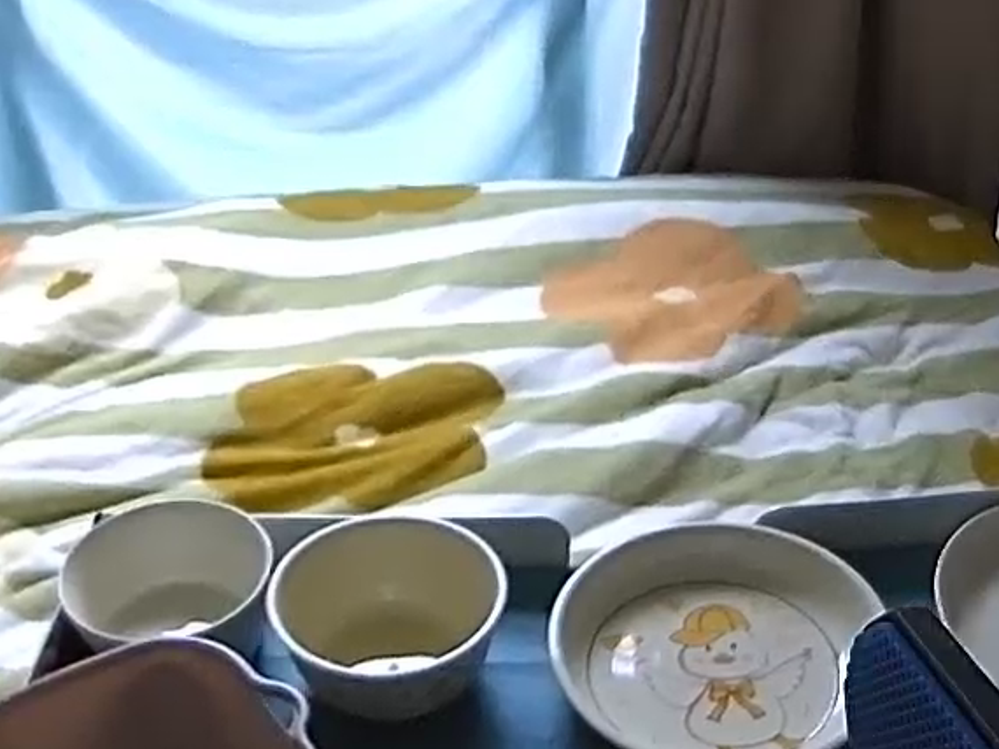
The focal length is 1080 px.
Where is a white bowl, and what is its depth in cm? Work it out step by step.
Pixel: (167, 579)
Edge pixels: (59, 576), (268, 573)
Apparent size = √((268 − 59)² + (576 − 573)²) = 209 px
True size ≈ 11.1 cm
Depth = focal length × true size / apparent size = 1080 × 11.1 / 209 = 57.4 cm
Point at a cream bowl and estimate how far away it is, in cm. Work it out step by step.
Pixel: (386, 616)
Edge pixels: (269, 619), (500, 619)
Apparent size = 500 − 269 = 231 px
True size ≈ 11.3 cm
Depth = focal length × true size / apparent size = 1080 × 11.3 / 231 = 52.8 cm
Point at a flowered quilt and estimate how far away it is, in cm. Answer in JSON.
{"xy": [258, 351], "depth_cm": 116.8}
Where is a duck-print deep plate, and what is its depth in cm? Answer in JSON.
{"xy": [715, 653], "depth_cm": 51.8}
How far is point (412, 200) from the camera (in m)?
1.398
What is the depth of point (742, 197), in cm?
135.4
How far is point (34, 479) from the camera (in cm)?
96.7
